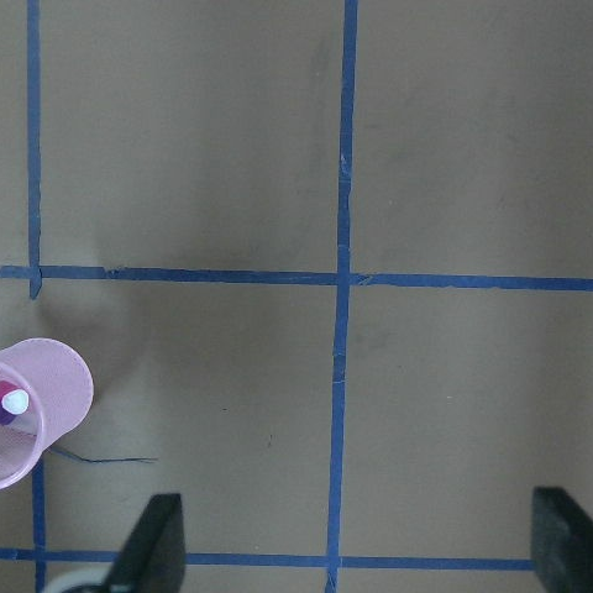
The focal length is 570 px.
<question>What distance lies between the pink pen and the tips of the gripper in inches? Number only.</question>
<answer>12.6</answer>
